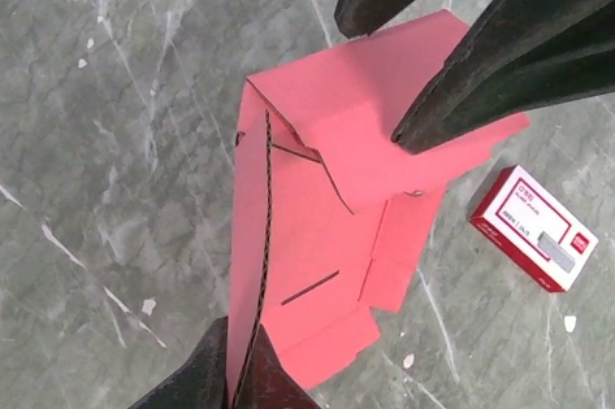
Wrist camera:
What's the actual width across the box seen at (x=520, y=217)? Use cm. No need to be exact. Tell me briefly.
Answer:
In reality, the box seen at (x=520, y=217) is 4 cm wide.
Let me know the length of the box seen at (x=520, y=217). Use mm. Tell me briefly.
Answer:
In real life, the box seen at (x=520, y=217) is about 71 mm long.
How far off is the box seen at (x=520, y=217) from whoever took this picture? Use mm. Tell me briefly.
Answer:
The depth of the box seen at (x=520, y=217) is 307 mm.
